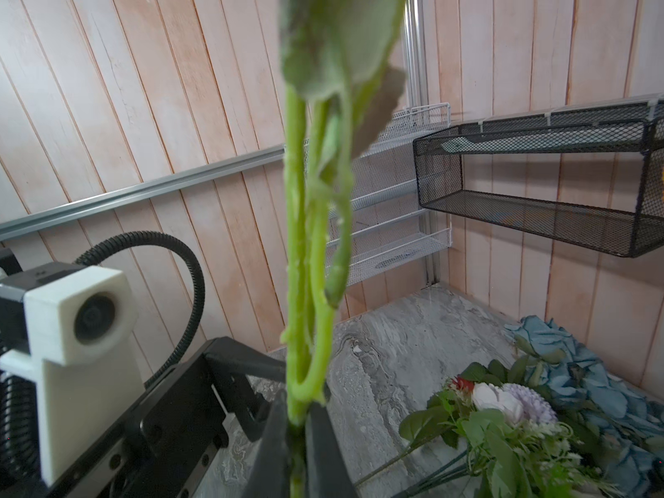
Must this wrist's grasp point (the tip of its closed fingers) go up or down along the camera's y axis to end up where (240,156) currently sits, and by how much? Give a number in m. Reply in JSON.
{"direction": "up", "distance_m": 0.233}

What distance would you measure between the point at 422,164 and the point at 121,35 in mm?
625

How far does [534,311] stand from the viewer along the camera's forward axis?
631 millimetres

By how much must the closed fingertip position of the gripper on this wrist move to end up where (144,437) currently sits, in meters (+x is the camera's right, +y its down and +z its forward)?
(-0.076, 0.036, 0.030)

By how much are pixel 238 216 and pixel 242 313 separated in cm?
23.9

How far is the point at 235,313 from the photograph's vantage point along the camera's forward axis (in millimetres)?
684

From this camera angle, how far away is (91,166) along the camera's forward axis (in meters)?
0.492

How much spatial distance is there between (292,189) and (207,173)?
22.11 inches

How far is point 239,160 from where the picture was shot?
1.857 feet

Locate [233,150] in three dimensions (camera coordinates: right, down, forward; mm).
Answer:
(-222, -204, 587)

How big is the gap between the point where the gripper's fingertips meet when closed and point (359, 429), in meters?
0.456

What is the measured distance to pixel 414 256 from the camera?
27.52 inches

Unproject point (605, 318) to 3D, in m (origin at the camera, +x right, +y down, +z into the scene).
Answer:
(0.440, 0.106, 0.524)

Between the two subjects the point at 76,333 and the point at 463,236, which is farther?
the point at 463,236

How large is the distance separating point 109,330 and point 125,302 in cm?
1.3

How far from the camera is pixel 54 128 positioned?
455 mm

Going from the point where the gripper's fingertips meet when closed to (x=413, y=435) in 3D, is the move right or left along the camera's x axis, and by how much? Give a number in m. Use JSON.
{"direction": "right", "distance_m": 0.127}

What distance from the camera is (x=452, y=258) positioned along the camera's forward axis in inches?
31.36

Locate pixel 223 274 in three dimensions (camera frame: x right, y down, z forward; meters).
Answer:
(-0.269, 0.059, 0.648)

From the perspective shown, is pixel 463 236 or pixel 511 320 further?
pixel 463 236

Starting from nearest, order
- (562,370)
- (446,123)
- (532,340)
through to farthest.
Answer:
(562,370)
(532,340)
(446,123)

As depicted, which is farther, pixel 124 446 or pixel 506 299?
pixel 506 299

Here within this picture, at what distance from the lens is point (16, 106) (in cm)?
42.6

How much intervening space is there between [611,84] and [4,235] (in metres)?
1.008

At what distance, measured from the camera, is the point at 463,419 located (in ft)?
1.139

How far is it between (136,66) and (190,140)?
0.506ft

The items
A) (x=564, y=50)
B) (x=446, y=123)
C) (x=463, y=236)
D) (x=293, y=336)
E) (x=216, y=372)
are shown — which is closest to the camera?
(x=293, y=336)
